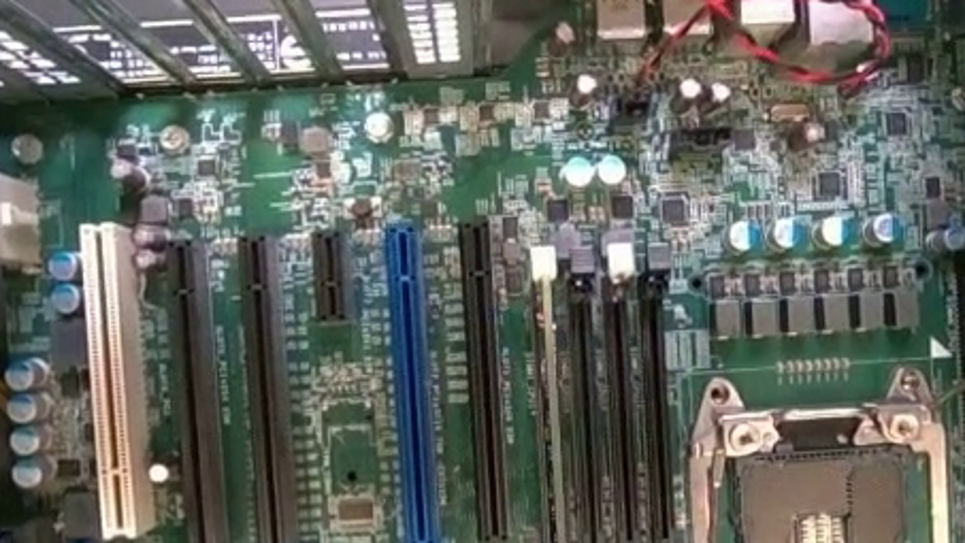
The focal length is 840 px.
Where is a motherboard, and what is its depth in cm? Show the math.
Position in the image: (375, 352)
Edge pixels: (12, 402), (960, 332)
Apparent size = sqrt((960 - 12)**2 + (402 - 332)**2) = 951 px
True size ~ 27.4 cm
Distance = focal length * true size / apparent size = 840 * 27.4 / 951 = 24.2 cm
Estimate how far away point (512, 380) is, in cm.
24.5
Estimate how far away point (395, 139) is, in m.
0.242
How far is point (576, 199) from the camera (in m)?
0.243
